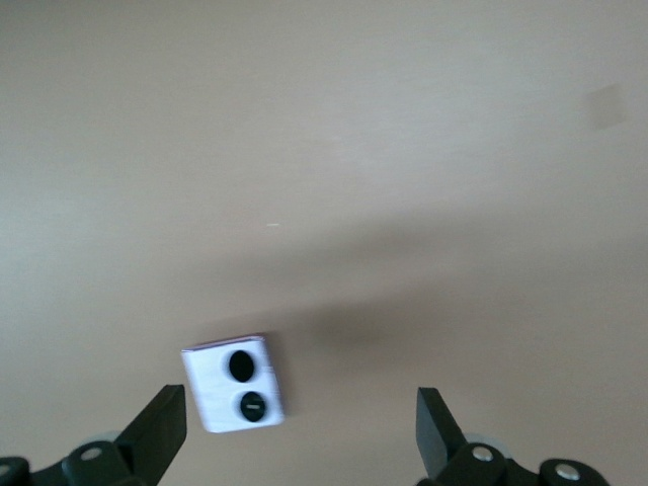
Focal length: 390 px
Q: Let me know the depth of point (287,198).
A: Close to 13.3 in.
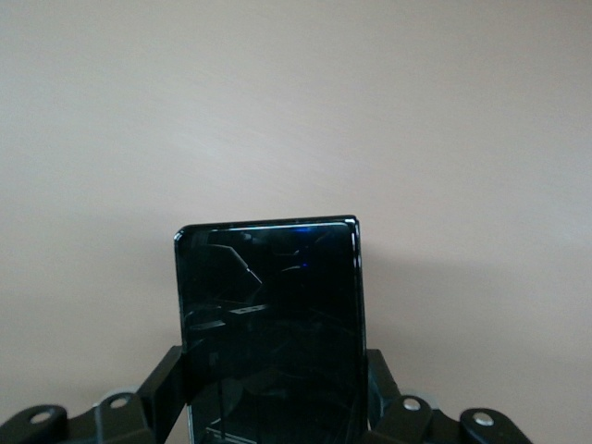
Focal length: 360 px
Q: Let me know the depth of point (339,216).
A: Close to 5.1 in.
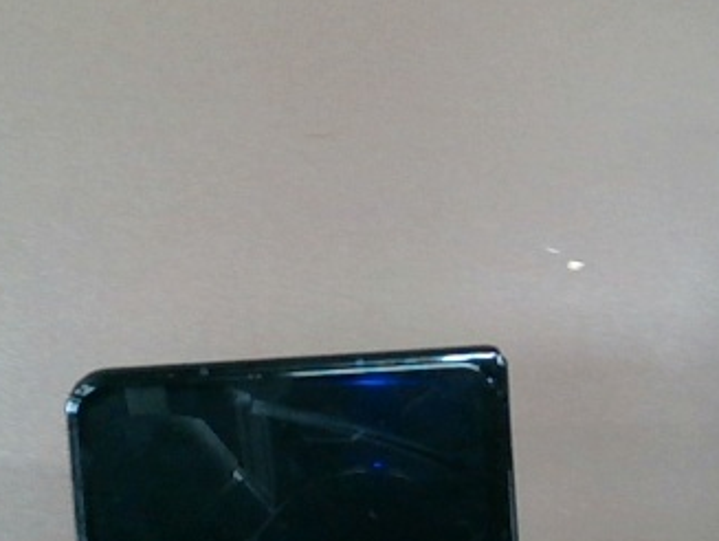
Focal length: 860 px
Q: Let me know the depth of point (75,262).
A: Close to 7.8 in.
